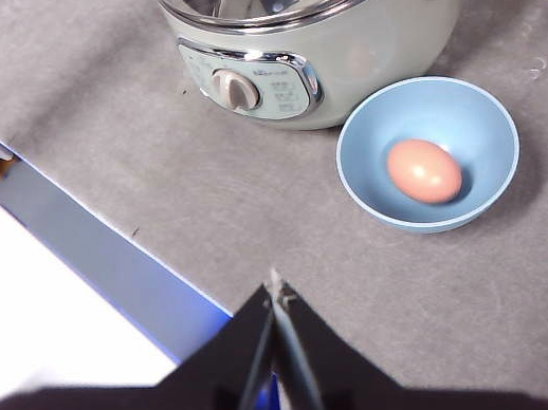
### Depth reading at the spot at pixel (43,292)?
About 44.3 cm.

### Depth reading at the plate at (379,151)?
About 37.5 cm.

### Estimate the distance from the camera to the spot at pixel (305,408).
About 8.7 cm.

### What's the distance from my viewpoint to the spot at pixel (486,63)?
About 40.6 cm.

